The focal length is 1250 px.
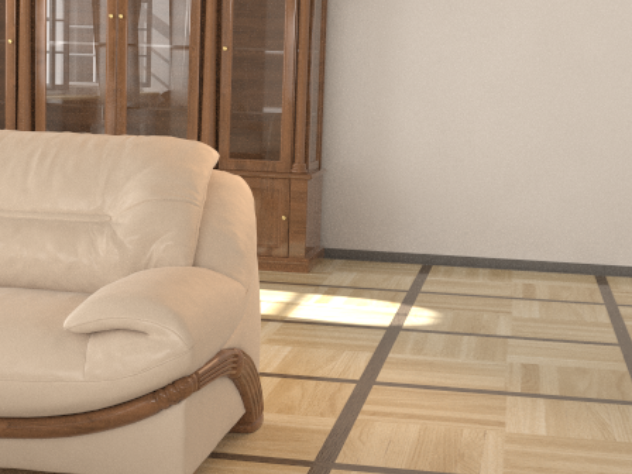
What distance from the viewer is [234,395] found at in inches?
142

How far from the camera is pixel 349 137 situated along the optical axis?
747 centimetres

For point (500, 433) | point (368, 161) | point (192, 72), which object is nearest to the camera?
point (500, 433)

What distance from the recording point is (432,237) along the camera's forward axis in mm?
7468

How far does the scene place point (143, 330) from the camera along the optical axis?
306 cm

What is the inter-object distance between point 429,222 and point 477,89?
828mm

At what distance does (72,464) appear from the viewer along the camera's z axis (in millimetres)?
3153

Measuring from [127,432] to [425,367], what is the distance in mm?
1928

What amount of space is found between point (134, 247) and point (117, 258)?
6cm

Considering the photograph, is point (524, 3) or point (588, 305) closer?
point (588, 305)

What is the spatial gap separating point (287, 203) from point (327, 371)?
2385 mm

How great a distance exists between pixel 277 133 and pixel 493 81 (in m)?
1.33

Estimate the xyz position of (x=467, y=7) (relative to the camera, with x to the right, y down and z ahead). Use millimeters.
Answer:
(878, -1327, 7269)

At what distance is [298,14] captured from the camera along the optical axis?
6896 mm

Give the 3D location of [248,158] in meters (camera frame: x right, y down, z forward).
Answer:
(-0.38, -0.44, 7.02)

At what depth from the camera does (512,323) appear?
5.76 meters

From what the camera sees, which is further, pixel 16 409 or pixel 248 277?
pixel 248 277

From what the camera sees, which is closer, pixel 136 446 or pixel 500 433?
pixel 136 446

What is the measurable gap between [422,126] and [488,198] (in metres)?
0.58

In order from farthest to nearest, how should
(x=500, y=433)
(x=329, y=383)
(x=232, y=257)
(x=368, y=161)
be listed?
1. (x=368, y=161)
2. (x=329, y=383)
3. (x=500, y=433)
4. (x=232, y=257)

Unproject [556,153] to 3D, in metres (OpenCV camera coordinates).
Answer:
(1.40, -0.49, 7.29)

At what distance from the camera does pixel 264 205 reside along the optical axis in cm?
700

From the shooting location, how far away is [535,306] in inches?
245
